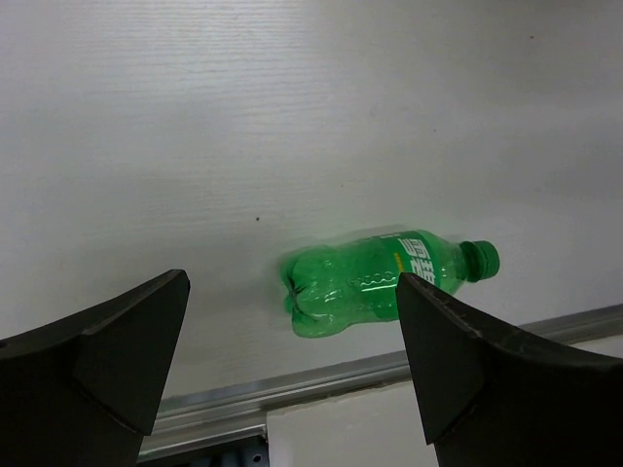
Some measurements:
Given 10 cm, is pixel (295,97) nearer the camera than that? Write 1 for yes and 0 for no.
0
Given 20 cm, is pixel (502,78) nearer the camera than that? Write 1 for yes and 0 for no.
0
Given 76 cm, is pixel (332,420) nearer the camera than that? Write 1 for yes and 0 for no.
1
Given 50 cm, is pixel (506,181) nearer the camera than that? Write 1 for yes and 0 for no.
1
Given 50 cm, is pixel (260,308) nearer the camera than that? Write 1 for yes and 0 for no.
1
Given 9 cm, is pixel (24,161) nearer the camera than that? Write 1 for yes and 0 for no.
0
